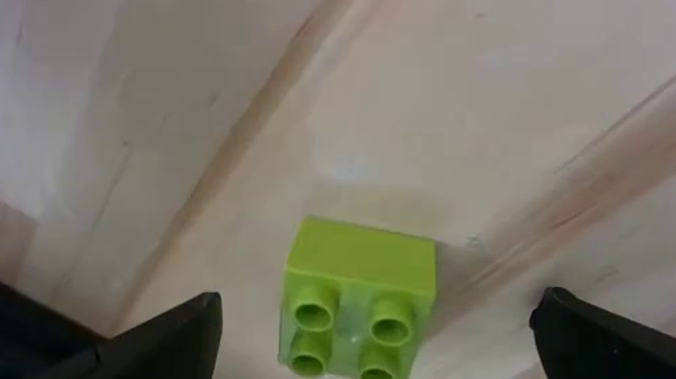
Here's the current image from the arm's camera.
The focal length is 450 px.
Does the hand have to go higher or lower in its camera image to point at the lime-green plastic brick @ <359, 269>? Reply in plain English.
Up.
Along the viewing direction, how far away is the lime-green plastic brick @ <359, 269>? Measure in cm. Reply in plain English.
Around 9.2 cm.
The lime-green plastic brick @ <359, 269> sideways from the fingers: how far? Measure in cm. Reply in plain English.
That's 0.6 cm to the left.
